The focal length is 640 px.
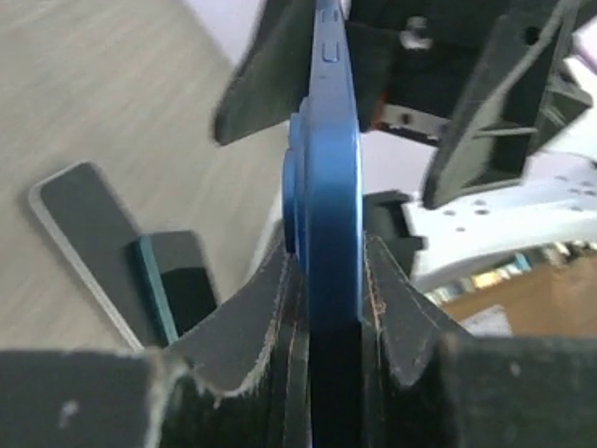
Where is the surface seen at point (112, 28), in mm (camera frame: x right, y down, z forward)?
(-174, -184, 593)

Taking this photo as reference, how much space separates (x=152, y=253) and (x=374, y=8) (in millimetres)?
261

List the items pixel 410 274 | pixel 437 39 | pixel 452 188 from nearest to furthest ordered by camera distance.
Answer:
pixel 452 188, pixel 437 39, pixel 410 274

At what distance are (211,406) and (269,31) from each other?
0.782ft

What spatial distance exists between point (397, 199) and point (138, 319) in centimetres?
24.0

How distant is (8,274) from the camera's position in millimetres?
388

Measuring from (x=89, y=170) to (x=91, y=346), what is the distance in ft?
0.426

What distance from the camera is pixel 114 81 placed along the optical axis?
0.560 meters

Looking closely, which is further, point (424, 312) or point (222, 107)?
point (222, 107)

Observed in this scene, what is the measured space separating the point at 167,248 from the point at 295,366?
42.5 centimetres

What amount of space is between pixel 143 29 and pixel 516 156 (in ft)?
1.577

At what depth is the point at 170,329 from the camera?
0.462 meters

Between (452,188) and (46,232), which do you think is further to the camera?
(46,232)

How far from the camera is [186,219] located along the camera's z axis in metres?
0.560

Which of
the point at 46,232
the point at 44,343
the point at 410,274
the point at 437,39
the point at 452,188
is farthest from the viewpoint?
the point at 410,274

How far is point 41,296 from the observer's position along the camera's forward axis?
1.317ft

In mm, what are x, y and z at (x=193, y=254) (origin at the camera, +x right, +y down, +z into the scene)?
(-83, 24, 517)

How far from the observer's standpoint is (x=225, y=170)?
0.654 m

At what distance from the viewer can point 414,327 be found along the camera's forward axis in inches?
3.43

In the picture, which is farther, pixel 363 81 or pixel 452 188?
pixel 363 81

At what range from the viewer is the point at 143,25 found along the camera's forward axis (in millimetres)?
645

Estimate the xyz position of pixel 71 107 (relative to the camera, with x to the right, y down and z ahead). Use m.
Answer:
(-0.175, -0.091, 0.500)

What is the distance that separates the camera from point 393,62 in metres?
0.291
